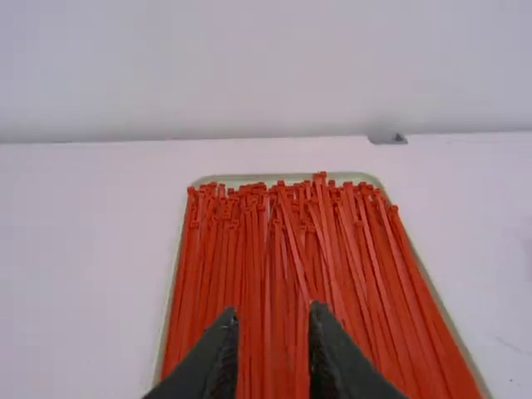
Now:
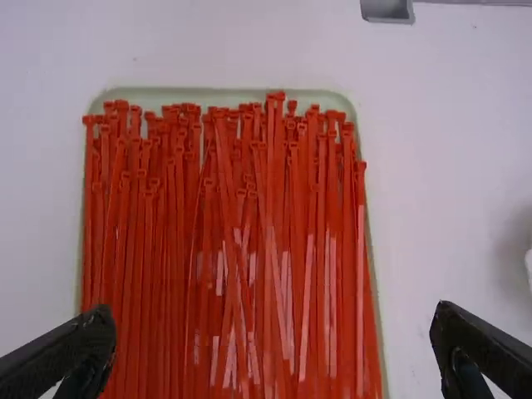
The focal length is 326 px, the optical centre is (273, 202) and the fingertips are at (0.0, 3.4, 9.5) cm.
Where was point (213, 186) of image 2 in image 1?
[280, 224]
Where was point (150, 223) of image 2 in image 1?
[232, 244]
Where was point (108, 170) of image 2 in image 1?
[202, 216]
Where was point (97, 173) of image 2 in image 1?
[194, 218]
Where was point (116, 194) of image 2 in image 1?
[207, 229]
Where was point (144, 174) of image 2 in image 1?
[228, 217]
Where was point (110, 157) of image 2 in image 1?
[203, 210]
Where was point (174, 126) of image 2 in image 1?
[249, 193]
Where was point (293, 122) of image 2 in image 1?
[335, 189]
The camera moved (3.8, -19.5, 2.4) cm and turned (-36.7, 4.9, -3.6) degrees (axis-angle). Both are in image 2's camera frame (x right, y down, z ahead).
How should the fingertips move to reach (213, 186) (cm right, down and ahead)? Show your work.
In image 1: (280, 224)
Lens distortion: small
Corrected for the turn = (280, 224) rotated by (36.7, -4.9, 3.6) degrees = (256, -9)
Shift in y = -9 - 186 = -195 px
Pixels from centre = -9 - 202 = -211 px
Depth = (focal length × move down - pixels from centre × move ahead) / shift = (326 × (-19.5) - (-211) × 2.4) / (-195) = (-6357 - (-506.4)) / (-195) = -5850.6 / (-195) = 30.0 cm
Right of the camera = (x - centre x) × depth / focal length = (213 - 273) × 30.0 / 326 = -5.5 cm
Down from the camera = (y - centre y) × depth / focal length = (186 - 202) × 30.0 / 326 = -1.5 cm
From the fingertips = (right, down, depth) - fingertips = (-5.5, -1.5, 30.0) - (0.0, 3.4, 9.5) = (-5.5, -4.9, 20.5) cm
Between the fingers? no
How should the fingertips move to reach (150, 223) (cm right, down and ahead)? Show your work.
In image 1: (232, 244)
Lens distortion: small
Corrected for the turn = (232, 244) rotated by (36.7, -4.9, 3.6) degrees = (199, 13)
Shift in y = 13 - 223 = -210 px
Pixels from centre = 13 - 202 = -189 px
Depth = (focal length × move down - pixels from centre × move ahead) / shift = (326 × (-19.5) - (-189) × 2.4) / (-210) = (-6357 - (-453.6)) / (-210) = -5903.4 / (-210) = 28.1 cm
Right of the camera = (x - centre x) × depth / focal length = (150 - 273) × 28.1 / 326 = -10.6 cm
Down from the camera = (y - centre y) × depth / focal length = (223 - 202) × 28.1 / 326 = 1.8 cm
From the fingertips = (right, down, depth) - fingertips = (-10.6, 1.8, 28.1) - (0.0, 3.4, 9.5) = (-10.6, -1.6, 18.6) cm
Between the fingers? no
